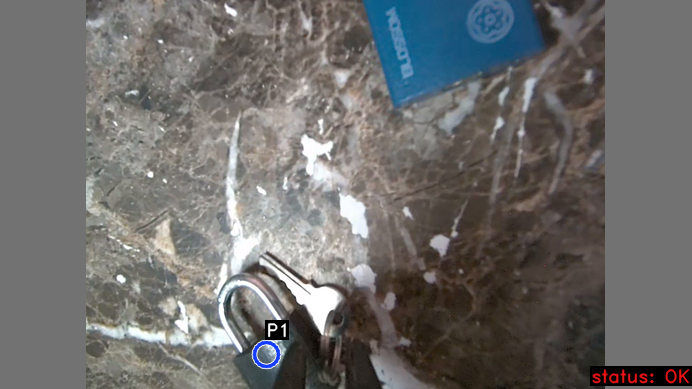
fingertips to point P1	2 cm
